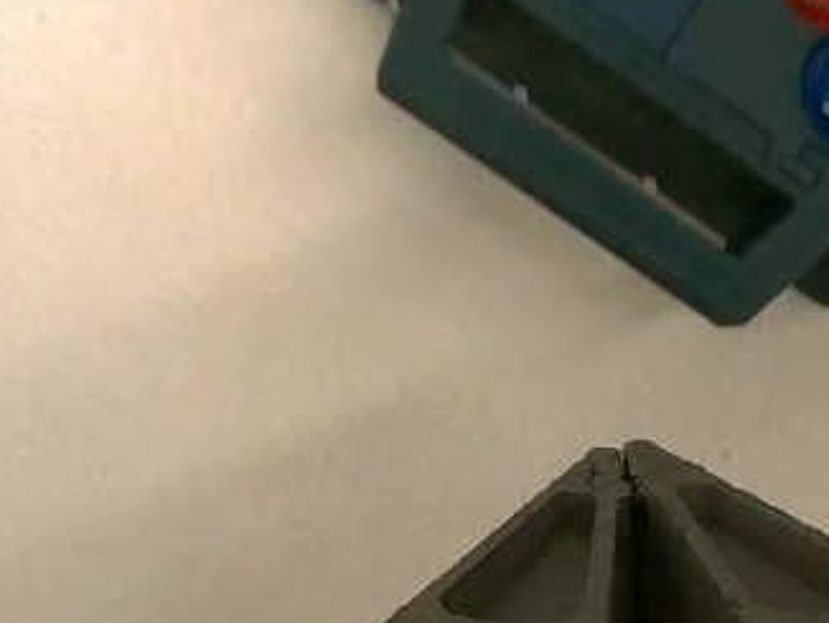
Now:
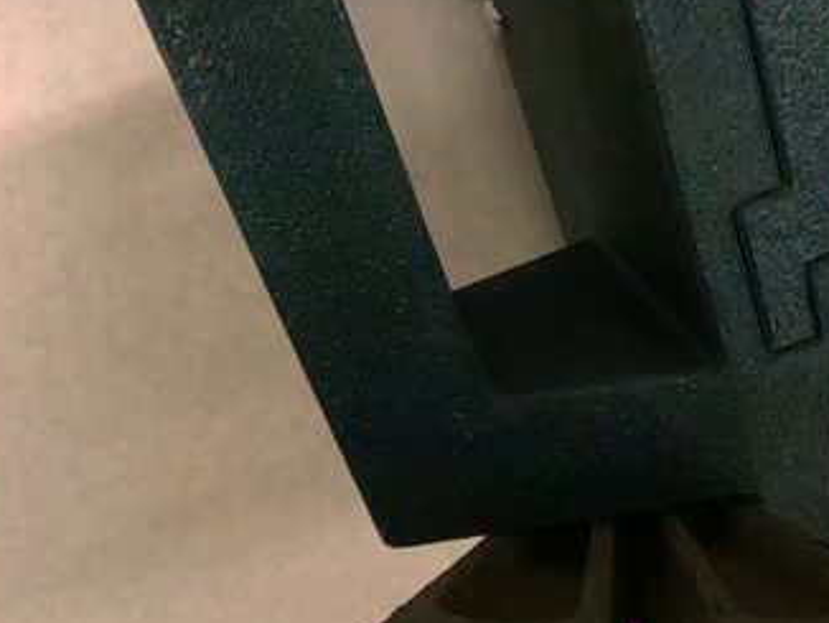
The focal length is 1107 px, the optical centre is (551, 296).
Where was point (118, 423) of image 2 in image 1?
[307, 15]
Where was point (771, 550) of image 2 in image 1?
on the gripper
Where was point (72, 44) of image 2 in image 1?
out of view
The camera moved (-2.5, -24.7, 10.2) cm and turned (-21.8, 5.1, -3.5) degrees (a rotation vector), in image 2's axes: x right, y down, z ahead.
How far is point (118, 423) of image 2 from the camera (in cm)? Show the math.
Match in image 1: (307, 15)
Lens distortion: small
Without the rotation = (307, 15) rotated by (21.8, -5.1, 3.5) degrees = (175, -549)
Parallax in y = -549 − 423 = -972 px
Pixels from centre = -549 − 296 = -845 px
Depth = (focal length × move down − pixels from centre × move ahead) / parallax = (1107 × (-24.7) − (-845) × 10.2) / (-972) = (-27342.9 − (-8619)) / (-972) = -18723.9 / (-972) = 19.3 cm
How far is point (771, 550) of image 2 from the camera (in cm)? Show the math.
Match in image 1: it moves with the camera, so can't triangulate
Depth ≈ 10.1 cm
